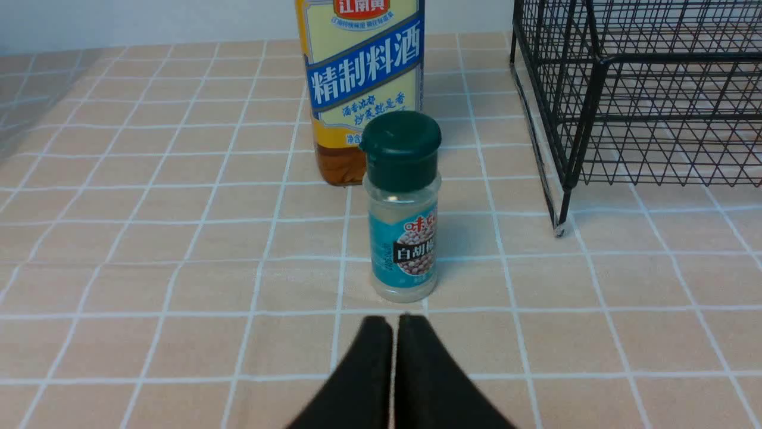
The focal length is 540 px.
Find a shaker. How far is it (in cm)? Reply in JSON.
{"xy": [404, 208], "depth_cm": 25.3}
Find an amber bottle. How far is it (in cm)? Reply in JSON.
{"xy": [362, 83], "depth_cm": 33.1}
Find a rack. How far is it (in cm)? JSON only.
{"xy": [630, 100], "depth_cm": 45.1}
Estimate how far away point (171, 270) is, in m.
0.330
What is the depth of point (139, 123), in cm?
46.0
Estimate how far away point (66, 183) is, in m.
0.401
